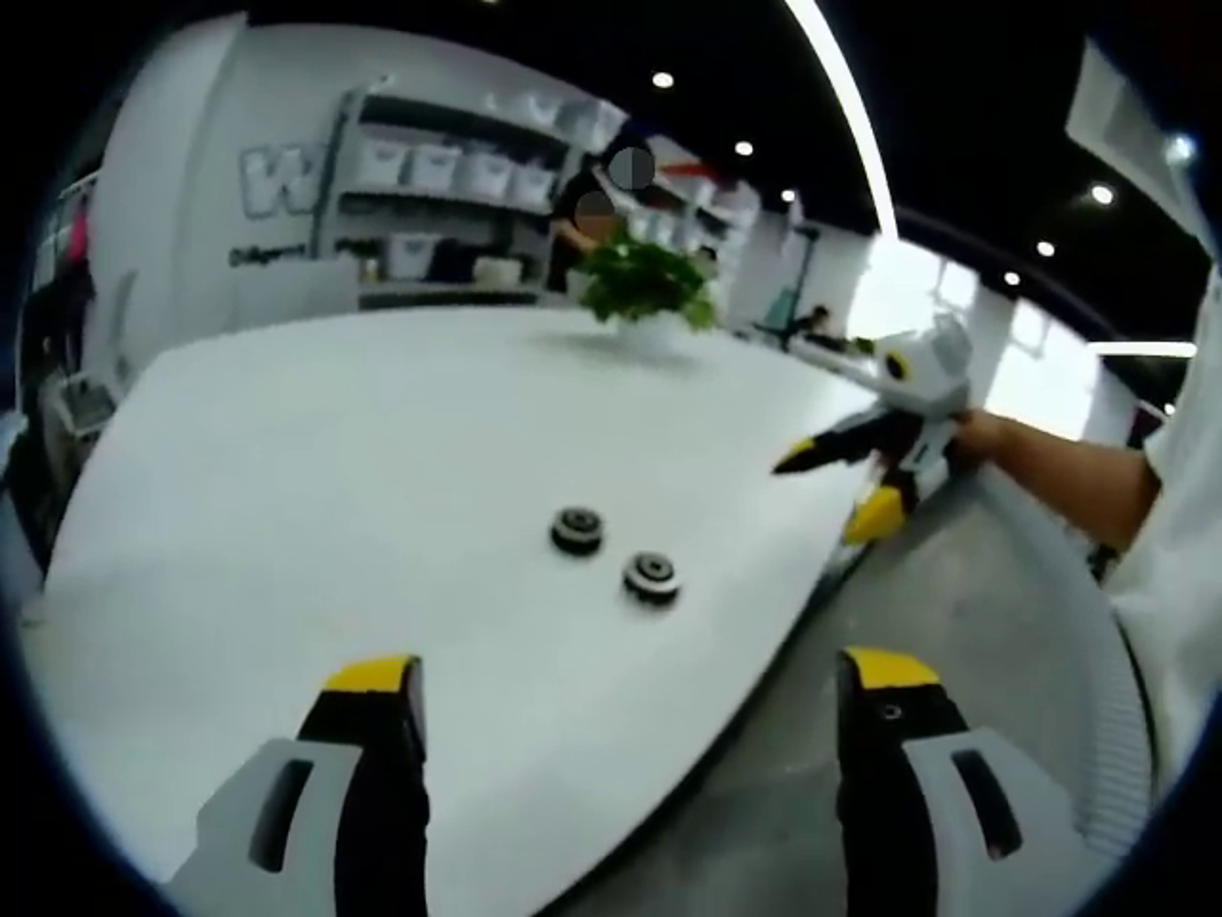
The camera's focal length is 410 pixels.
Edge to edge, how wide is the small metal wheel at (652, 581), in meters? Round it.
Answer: 0.04
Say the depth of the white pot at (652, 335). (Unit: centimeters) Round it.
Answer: 94
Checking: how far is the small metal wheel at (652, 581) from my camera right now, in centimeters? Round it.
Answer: 28
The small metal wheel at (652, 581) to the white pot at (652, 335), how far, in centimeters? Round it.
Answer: 78
